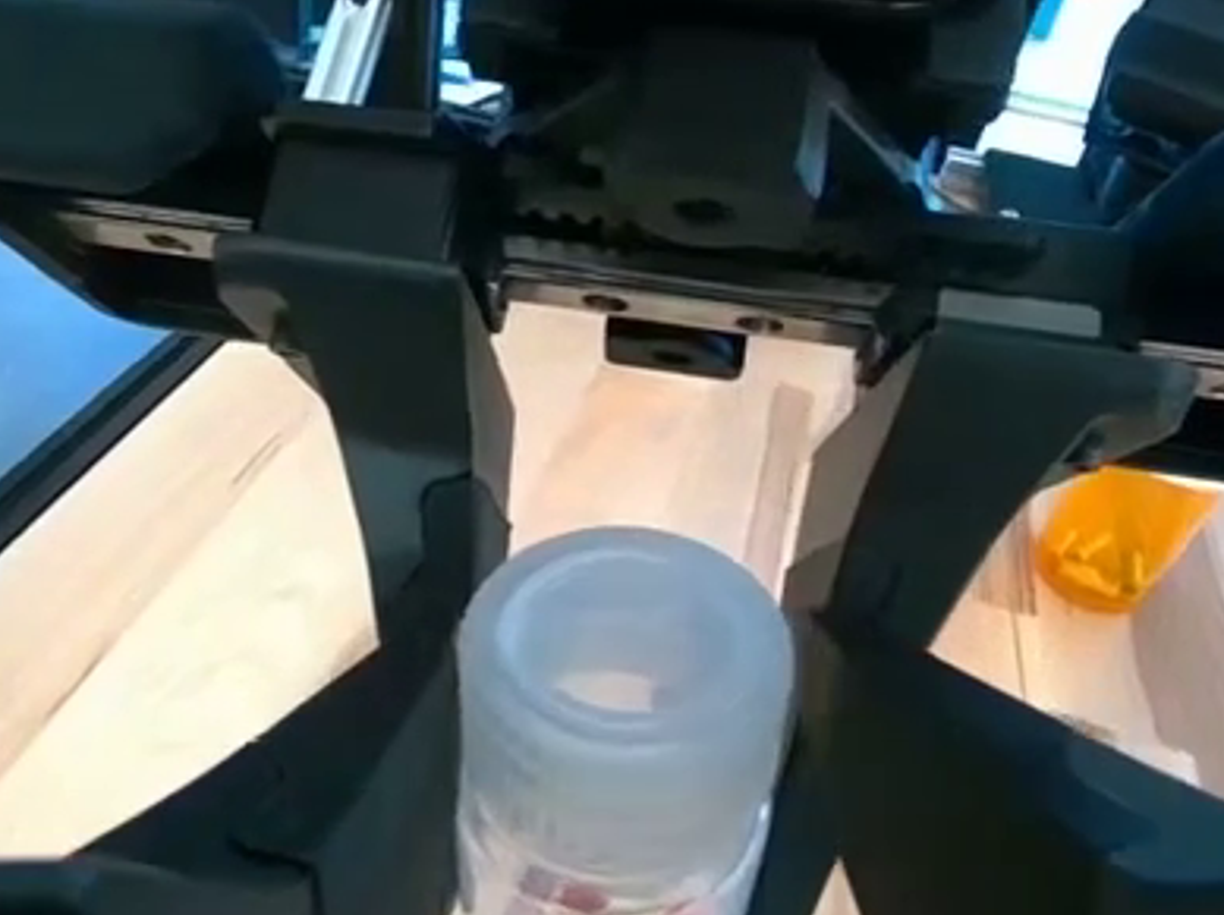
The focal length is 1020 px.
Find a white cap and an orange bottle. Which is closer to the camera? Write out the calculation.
White cap: pixel (627, 633), depth ≈ 10.3 cm
Orange bottle: pixel (1131, 517), depth ≈ 32.6 cm
Comparison: 10.3 < 32.6
Closer: white cap
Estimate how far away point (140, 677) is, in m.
0.280
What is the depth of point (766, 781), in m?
0.103
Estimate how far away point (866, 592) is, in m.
0.123
